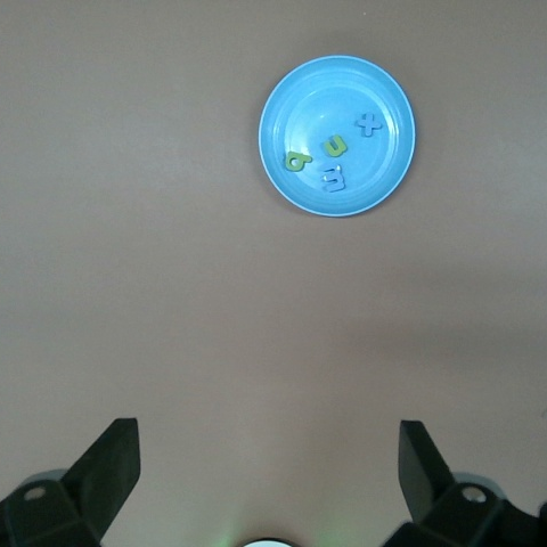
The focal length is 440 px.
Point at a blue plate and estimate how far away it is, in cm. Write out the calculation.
Pixel: (304, 108)
Edges: (337, 56), (337, 217)
Size in pixels = 217 - 56 = 161 px
True size ~ 20.1 cm
Depth = focal length * true size / size in pixels = 440 * 20.1 / 161 = 54.9 cm
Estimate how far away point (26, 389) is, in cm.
67.7
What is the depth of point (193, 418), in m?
0.67
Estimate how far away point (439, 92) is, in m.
0.57
